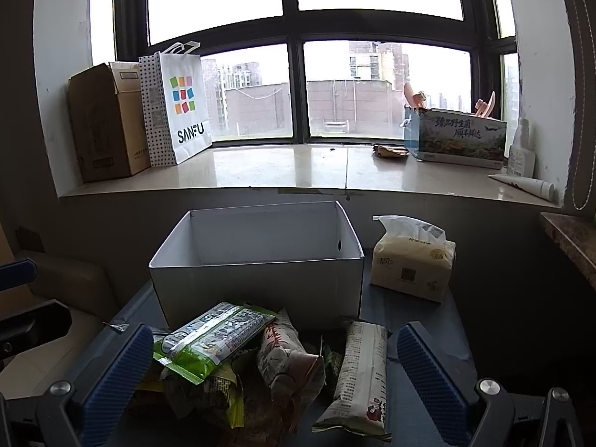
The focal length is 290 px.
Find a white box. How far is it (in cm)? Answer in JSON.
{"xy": [310, 282], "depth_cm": 37.7}
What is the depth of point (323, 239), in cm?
56.8
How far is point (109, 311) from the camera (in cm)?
91.2
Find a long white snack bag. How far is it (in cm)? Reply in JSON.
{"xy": [358, 407], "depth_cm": 24.2}
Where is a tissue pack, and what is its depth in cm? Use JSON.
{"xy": [414, 256], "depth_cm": 43.0}
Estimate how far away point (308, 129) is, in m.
1.087
